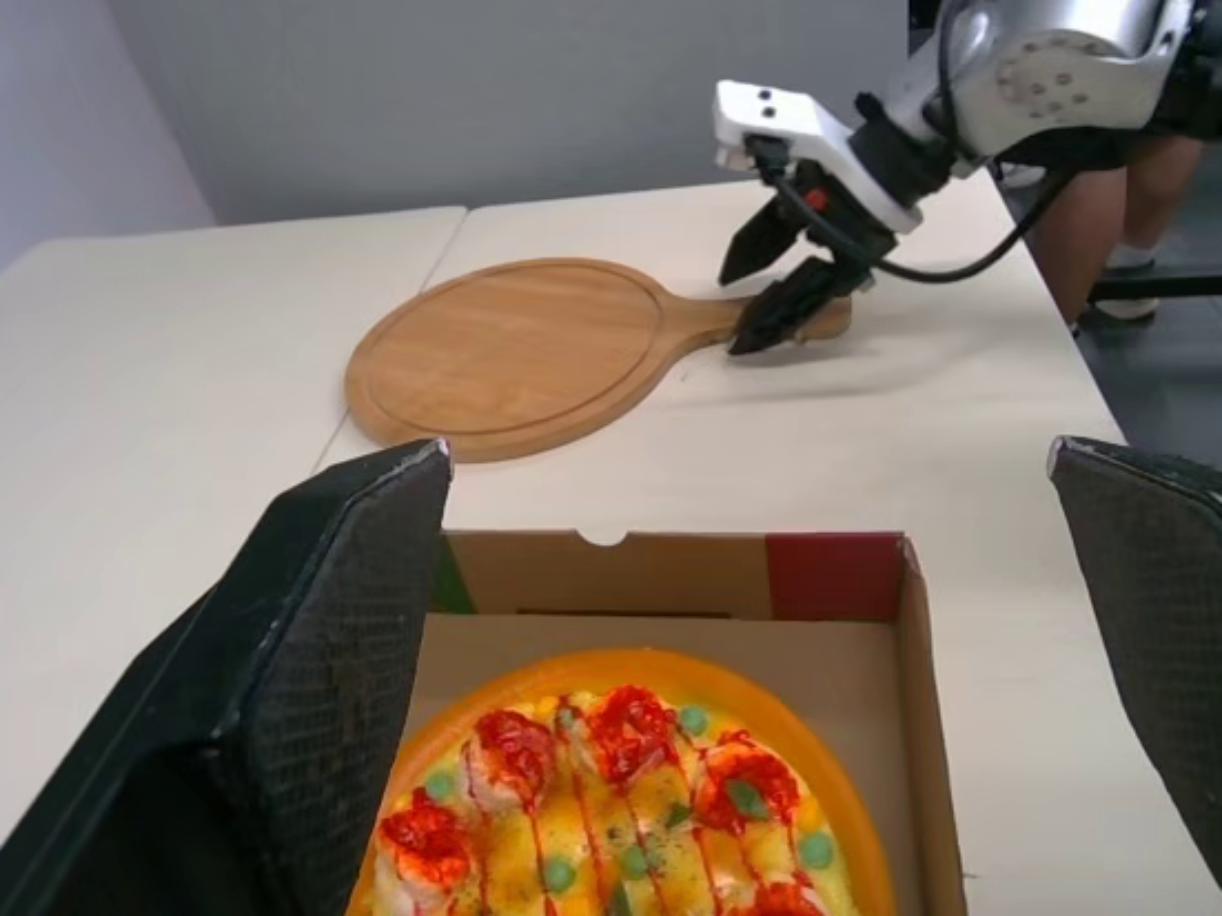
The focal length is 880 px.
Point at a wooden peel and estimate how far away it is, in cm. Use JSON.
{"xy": [513, 360], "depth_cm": 51.1}
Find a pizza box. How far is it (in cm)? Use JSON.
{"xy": [819, 617], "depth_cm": 33.2}
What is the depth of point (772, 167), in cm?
41.8
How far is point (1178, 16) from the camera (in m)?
0.33
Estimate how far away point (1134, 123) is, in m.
0.36
